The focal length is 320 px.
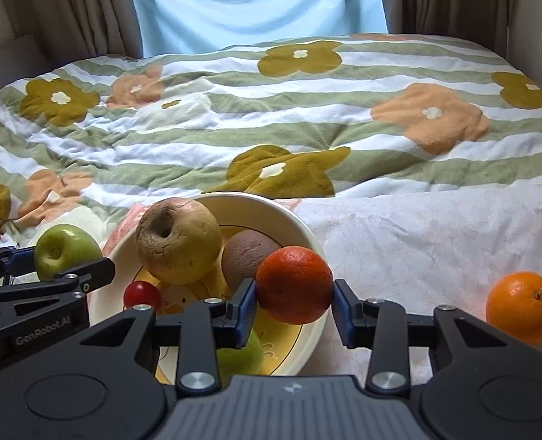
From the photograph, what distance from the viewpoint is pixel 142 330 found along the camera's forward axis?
3.10 inches

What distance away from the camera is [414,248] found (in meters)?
0.262

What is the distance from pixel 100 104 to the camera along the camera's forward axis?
999 millimetres

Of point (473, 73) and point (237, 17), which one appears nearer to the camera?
point (473, 73)

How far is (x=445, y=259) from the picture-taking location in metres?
0.249

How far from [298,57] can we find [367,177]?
55.7 centimetres

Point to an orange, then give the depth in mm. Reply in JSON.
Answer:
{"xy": [294, 285], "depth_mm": 127}

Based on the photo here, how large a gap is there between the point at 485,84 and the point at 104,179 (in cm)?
109.8

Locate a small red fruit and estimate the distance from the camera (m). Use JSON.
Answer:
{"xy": [142, 294], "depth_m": 0.249}

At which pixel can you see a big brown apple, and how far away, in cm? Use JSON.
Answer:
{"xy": [177, 240], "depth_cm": 23.5}

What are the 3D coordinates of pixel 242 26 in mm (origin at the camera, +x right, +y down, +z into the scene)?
(-140, -869, 1277)

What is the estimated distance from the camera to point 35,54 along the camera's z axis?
1.087 metres

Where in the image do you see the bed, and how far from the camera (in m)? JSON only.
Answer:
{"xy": [375, 116], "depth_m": 0.708}

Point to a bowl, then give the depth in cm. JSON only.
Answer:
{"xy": [288, 220], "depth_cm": 26.7}

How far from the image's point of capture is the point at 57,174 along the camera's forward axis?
797 millimetres

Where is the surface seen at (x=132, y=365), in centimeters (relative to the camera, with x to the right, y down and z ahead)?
(-3.0, 3.1, 6.1)

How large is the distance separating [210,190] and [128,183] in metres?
0.232

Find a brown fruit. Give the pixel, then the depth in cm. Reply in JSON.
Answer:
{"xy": [246, 257], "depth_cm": 24.0}

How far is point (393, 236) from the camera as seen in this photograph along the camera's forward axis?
275mm

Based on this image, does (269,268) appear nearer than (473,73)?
Yes

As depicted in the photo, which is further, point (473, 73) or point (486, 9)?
point (486, 9)

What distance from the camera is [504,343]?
0.062 m

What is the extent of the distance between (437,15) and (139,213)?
1372 mm
